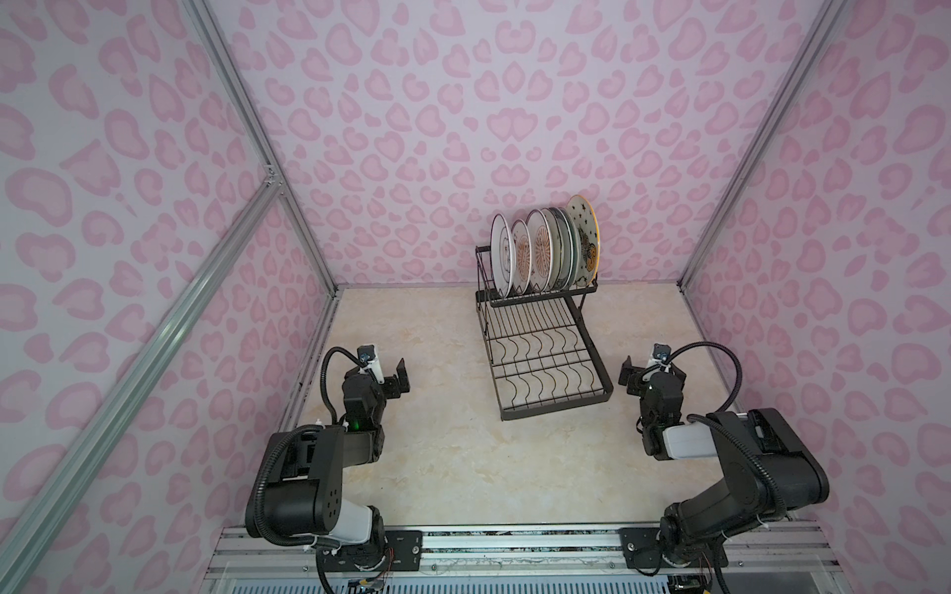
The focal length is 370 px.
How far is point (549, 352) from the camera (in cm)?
103.5
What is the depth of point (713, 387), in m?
0.99
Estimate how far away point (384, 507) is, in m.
0.81
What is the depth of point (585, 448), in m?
0.89
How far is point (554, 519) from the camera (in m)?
0.79
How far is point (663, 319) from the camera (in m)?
1.14
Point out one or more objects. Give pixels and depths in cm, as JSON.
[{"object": "white plate dark green rim", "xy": [566, 274], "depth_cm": 84.1}, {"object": "mint green flower plate", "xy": [568, 275], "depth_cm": 84.1}, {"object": "cream plum blossom plate", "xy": [554, 277], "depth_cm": 83.7}, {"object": "white star cat plate", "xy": [590, 253], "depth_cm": 86.8}, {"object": "black wire dish rack", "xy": [545, 356], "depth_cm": 102.7}]
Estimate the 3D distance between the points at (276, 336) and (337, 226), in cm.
35.6
